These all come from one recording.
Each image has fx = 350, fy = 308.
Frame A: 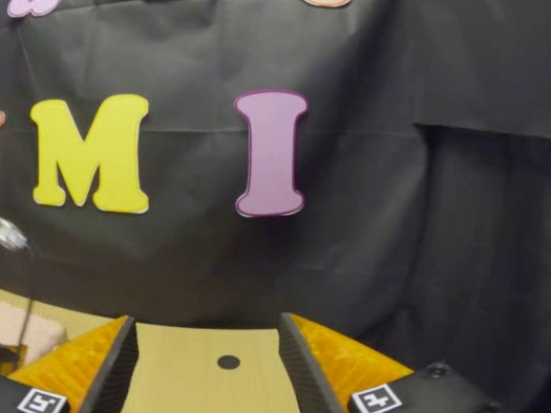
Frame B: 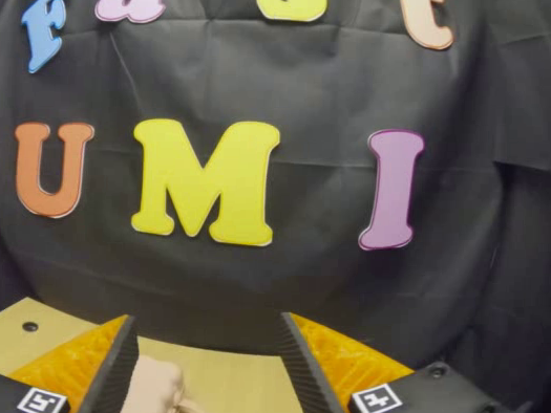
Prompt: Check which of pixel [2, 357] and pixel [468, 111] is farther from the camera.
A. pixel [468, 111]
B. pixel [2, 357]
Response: A

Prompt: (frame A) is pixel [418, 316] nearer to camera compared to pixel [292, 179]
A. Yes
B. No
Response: B

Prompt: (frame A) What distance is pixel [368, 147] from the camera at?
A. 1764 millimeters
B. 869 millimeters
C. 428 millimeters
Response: B

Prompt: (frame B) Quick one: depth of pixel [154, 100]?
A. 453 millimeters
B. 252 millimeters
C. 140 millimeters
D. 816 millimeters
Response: D

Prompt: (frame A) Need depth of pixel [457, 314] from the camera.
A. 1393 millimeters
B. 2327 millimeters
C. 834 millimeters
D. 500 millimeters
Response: C

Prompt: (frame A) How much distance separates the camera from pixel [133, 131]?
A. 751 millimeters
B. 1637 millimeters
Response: A

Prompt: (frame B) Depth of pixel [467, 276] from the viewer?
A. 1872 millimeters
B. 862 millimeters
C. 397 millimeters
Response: B

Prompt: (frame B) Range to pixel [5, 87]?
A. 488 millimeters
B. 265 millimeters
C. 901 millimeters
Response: C

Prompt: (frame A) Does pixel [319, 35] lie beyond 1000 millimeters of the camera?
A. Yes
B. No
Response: B

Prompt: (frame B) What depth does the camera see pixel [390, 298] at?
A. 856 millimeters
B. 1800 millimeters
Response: A

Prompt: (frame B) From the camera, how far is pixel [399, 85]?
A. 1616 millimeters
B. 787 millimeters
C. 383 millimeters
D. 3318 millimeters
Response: B

